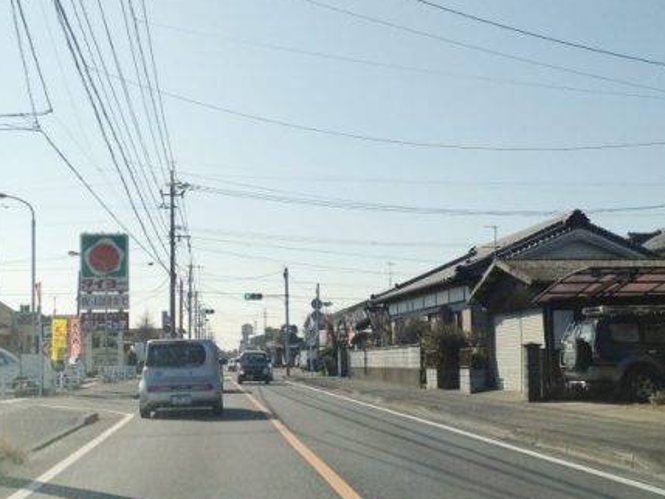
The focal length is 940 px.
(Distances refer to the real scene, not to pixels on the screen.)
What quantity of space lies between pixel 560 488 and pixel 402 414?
12705 mm

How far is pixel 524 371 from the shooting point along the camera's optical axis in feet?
84.8

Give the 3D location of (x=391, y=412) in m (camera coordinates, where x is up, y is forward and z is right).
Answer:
(-4.16, 23.77, 1.50)

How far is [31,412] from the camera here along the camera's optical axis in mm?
24431

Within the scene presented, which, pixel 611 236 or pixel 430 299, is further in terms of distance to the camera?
pixel 430 299

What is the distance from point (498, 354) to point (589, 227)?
777cm

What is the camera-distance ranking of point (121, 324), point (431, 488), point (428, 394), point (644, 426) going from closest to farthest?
point (431, 488)
point (644, 426)
point (428, 394)
point (121, 324)

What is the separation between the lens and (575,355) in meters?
22.7

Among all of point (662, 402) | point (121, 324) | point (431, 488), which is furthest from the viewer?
point (121, 324)

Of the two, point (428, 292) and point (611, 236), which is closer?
point (611, 236)

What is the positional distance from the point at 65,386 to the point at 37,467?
1197 inches

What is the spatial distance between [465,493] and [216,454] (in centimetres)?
523

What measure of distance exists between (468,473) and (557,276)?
1626cm

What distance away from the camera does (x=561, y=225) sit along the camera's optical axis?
122 feet

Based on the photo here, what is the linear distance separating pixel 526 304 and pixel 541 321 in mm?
1485

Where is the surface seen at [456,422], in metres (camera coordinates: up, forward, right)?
(-3.73, 20.13, 2.67)

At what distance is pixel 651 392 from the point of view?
72.5ft

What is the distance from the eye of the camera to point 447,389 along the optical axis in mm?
34328

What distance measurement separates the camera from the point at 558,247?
1444 inches

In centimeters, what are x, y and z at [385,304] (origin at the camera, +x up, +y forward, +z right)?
(-312, 5304, 297)

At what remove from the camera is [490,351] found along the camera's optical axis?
3289 cm

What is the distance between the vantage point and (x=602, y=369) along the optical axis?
22312 mm

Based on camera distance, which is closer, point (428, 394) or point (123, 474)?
point (123, 474)
